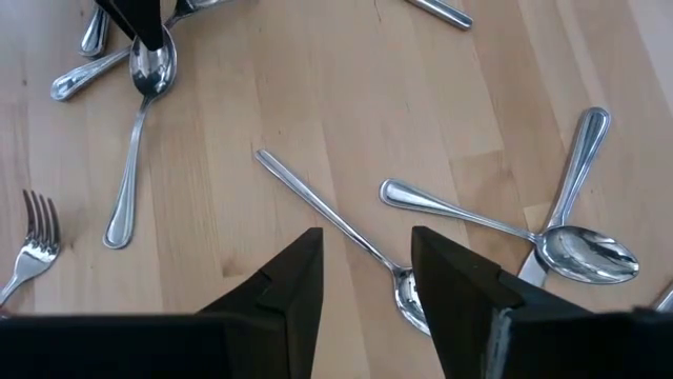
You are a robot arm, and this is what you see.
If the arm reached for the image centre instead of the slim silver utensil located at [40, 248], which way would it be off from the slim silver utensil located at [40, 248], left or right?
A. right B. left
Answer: A
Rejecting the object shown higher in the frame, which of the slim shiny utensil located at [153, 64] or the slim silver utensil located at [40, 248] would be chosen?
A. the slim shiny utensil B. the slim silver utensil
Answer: B
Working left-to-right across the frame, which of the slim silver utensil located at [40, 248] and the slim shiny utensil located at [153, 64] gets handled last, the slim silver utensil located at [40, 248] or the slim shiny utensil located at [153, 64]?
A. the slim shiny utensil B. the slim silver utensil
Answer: A
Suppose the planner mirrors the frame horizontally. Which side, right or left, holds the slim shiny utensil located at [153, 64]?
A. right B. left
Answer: A
